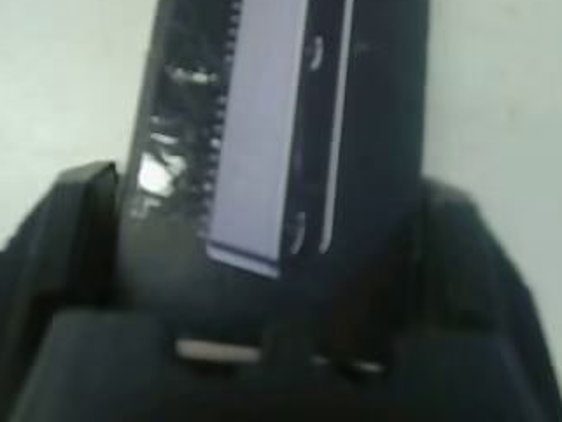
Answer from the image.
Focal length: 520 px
How far is the spot at pixel (499, 203) from me, looking through this camera? Answer: 132 millimetres
What distance is the spot at pixel (58, 93) from the camera at? Answer: 121 millimetres
What's the camera depth reading for the spot at pixel (492, 186)? Answer: 132 millimetres
Along the viewing direction, how far away is the spot at pixel (97, 107)? Answer: 122 millimetres
Farther one, the spot at pixel (72, 216) or the spot at pixel (454, 76)? Answer: the spot at pixel (454, 76)
